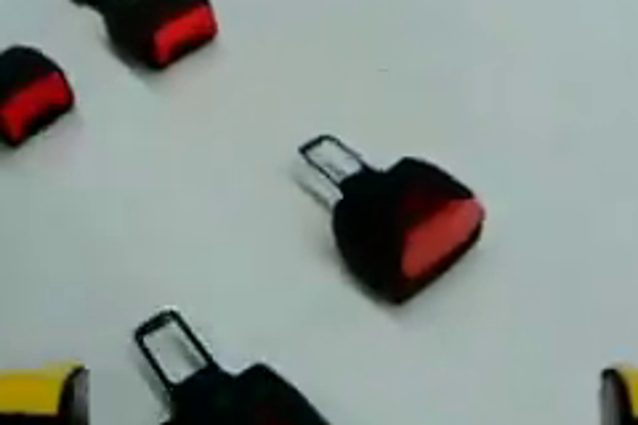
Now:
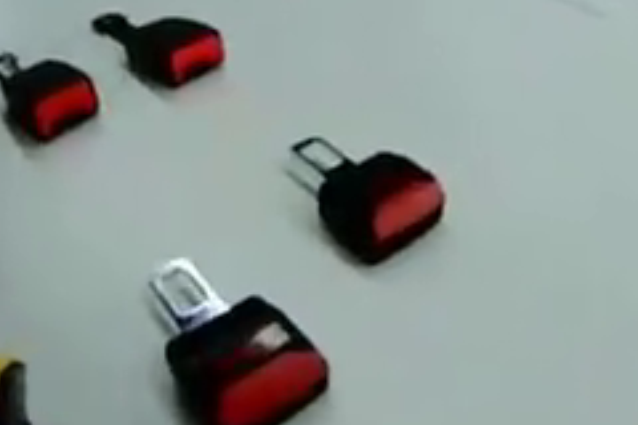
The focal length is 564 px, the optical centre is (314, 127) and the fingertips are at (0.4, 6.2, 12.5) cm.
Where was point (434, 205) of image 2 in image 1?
[472, 228]
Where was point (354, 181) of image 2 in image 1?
[377, 200]
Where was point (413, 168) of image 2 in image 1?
[446, 181]
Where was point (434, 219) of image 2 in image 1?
[471, 242]
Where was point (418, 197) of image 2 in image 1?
[454, 221]
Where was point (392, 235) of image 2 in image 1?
[423, 268]
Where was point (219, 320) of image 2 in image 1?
[220, 396]
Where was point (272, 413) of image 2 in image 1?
out of view
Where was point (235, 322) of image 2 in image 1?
[238, 402]
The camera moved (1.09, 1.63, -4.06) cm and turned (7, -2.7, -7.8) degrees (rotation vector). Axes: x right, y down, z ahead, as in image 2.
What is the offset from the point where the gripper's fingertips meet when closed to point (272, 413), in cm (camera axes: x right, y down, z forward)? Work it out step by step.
In image 1: out of view, so can't triangulate
Depth by eye ≈ 18.5 cm
Right of the camera ≈ -1.5 cm
Down from the camera ≈ 10.4 cm
Offset = (right, down, depth) − fingertips = (-1.5, 10.4, 18.5) − (0.4, 6.2, 12.5) = (-1.9, 4.2, 6.0) cm
Is that point where the fingertips would close? no
